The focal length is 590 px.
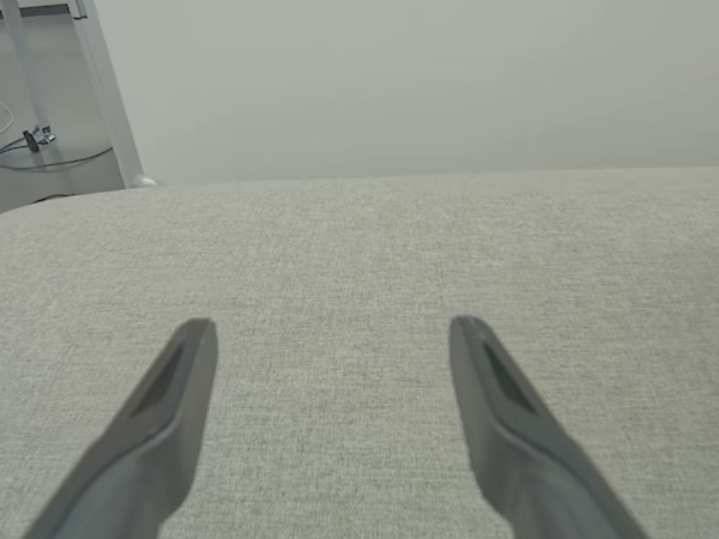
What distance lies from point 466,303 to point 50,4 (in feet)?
9.880

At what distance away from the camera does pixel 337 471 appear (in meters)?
0.194

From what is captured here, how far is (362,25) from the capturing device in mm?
558

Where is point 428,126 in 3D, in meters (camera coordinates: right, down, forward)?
(0.069, -0.146, 0.610)

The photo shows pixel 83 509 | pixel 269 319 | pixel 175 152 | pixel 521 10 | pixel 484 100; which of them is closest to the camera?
pixel 83 509

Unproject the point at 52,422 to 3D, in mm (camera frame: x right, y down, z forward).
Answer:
(-122, 61, 219)

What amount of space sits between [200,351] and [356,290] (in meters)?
0.183

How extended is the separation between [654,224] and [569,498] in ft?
0.910

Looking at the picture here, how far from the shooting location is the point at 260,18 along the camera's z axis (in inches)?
22.08

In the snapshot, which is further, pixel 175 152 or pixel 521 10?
pixel 175 152

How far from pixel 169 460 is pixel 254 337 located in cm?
17.7

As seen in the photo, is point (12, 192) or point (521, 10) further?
point (12, 192)

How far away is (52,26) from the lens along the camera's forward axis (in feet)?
8.583

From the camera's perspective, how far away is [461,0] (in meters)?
0.539

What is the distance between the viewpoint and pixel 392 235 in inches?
12.47

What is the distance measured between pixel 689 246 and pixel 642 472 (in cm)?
14.4

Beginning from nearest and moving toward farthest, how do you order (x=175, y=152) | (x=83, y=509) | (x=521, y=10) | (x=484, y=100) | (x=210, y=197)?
(x=83, y=509) < (x=210, y=197) < (x=521, y=10) < (x=484, y=100) < (x=175, y=152)

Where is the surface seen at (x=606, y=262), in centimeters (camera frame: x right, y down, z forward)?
(11.5, -0.3, 28.3)

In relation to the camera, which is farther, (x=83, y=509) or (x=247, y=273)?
(x=247, y=273)

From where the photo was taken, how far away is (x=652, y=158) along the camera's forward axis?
608 mm

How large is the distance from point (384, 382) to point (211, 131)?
0.483 metres

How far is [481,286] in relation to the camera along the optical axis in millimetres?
271

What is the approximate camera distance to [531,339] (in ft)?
0.792
